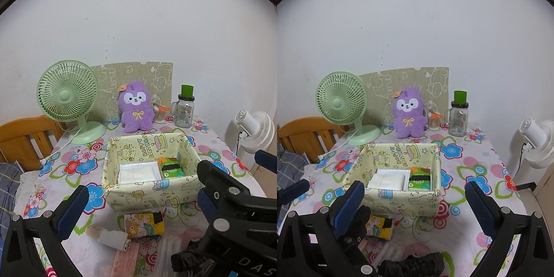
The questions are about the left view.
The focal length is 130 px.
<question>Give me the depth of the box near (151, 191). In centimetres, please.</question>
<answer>Roughly 20.9 cm.</answer>
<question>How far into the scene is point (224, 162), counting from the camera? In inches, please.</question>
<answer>The camera is 14.4 in from point (224, 162).</answer>
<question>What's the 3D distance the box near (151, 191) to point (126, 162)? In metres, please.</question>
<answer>Straight line: 0.166 m.</answer>
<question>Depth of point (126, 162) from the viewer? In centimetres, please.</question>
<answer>Estimated at 36.3 cm.</answer>
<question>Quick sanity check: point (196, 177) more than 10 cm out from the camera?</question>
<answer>Yes.</answer>
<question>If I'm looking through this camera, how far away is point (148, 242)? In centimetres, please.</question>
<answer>Maybe 19.3 cm.</answer>
